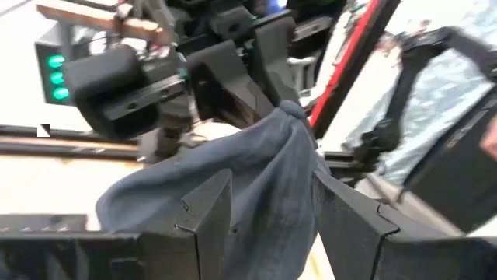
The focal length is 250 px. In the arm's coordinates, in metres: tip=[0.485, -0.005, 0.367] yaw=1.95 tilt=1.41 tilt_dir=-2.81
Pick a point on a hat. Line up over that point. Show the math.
Hat: at (256, 171)
Going straight down, the gripper lands at: (241, 265)
Gap right in the picture ≈ -0.005 m, ignoring height (the point only appears right of the landing spot because of the viewpoint)
Gap up in the picture ≈ 0.018 m
Picture right, in the arm's axes = (cos(yaw), sin(yaw)) = (cos(1.95), sin(1.95)) = (-0.370, 0.929)
Picture up, in the arm's axes = (-sin(yaw), cos(yaw)) = (-0.929, -0.370)
Move = gap right * picture right + gap up * picture up = -0.005 * (-0.370, 0.929) + 0.018 * (-0.929, -0.370) = (-0.015, -0.011) m
Target = tip + move = (0.485, -0.005) + (-0.015, -0.011) = (0.470, -0.016) m
Length of the move = sqrt((-0.015)^2 + (-0.011)^2) = 0.019 m
Lined up to begin with (within 0.02 m)? 0.019 < 0.02, so yes
